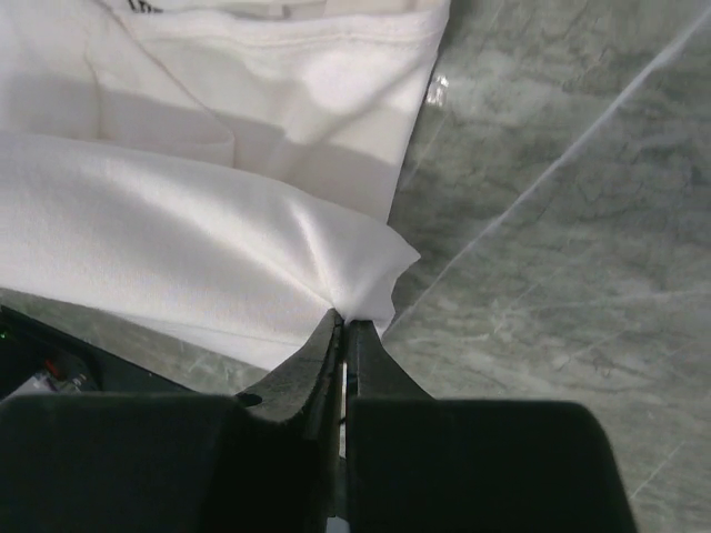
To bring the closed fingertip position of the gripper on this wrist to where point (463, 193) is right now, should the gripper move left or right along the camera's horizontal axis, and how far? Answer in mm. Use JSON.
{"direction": "right", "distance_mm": 46}

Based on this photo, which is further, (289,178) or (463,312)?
(463,312)

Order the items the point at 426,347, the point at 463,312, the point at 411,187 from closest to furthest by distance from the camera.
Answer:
the point at 411,187
the point at 463,312
the point at 426,347

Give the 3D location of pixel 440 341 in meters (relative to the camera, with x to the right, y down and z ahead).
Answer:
(0.041, 0.042, 0.236)

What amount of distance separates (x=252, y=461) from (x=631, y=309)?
0.614 feet

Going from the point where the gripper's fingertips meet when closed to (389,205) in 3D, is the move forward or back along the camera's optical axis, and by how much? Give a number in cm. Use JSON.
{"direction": "forward", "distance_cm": 4.2}

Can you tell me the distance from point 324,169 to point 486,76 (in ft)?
0.246

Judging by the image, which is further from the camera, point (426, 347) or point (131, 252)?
point (426, 347)

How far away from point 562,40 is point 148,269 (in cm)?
15.5

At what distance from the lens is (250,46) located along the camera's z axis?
166mm

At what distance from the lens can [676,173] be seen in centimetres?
14.5

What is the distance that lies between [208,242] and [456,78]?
104mm

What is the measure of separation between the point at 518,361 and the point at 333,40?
0.564 ft

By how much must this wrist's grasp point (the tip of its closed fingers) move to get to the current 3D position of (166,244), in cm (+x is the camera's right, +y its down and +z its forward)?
(-6.4, -2.5, 0.2)

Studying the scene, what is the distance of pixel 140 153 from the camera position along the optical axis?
0.155m

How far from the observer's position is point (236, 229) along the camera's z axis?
0.147m

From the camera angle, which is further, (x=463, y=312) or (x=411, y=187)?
(x=463, y=312)

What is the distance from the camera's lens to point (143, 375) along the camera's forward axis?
0.416m

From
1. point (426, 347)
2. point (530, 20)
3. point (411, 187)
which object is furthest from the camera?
point (426, 347)

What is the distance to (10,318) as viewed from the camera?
0.447 metres

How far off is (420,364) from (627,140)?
0.158 metres

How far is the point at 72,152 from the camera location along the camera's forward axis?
0.511 feet

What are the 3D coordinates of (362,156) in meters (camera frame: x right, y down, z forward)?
(-0.001, -0.045, 0.181)

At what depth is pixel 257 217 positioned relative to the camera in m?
0.144

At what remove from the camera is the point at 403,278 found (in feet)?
0.718

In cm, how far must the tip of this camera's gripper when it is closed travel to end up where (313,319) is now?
1.2

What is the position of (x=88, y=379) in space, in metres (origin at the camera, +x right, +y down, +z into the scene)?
(-0.290, 0.121, 0.454)
